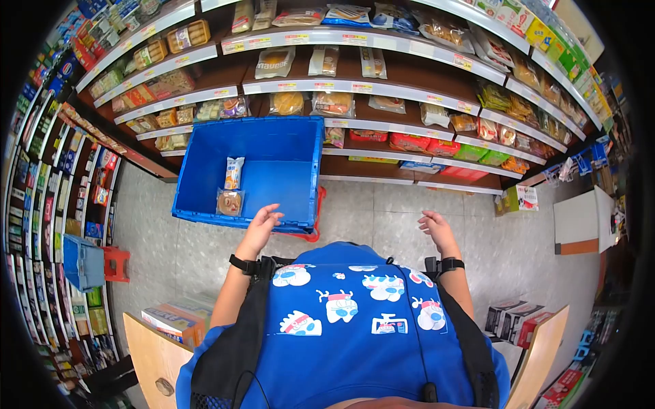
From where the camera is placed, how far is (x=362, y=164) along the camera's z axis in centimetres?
135.2

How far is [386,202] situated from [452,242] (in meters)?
0.984

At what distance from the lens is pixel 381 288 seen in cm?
26.7

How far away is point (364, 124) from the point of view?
2.684 ft

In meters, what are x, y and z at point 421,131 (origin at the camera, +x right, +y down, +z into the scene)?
(0.431, -0.313, 0.795)

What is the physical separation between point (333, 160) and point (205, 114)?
0.796 m

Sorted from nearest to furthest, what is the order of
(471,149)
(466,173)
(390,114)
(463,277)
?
(463,277) → (390,114) → (471,149) → (466,173)

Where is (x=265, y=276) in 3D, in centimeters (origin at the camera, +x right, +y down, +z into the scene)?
(-8.2, 10.7, 28.9)

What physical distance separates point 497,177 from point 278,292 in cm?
172.3

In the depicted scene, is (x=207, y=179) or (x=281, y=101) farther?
(x=207, y=179)

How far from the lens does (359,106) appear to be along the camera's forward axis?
797mm

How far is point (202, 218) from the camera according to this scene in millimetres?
680

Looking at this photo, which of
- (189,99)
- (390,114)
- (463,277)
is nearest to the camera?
(463,277)

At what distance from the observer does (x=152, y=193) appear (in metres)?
1.551

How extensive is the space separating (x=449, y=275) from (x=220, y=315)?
541mm

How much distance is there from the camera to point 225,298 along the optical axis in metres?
0.404

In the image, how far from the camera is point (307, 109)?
2.682ft

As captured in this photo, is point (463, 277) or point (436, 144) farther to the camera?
point (436, 144)

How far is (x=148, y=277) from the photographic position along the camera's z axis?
1.413 metres

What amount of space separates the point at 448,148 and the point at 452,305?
0.941 meters

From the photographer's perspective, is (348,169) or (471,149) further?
(348,169)

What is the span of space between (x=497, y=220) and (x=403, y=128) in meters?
1.303

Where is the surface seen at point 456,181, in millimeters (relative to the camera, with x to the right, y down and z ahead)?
(990, -165, 1302)
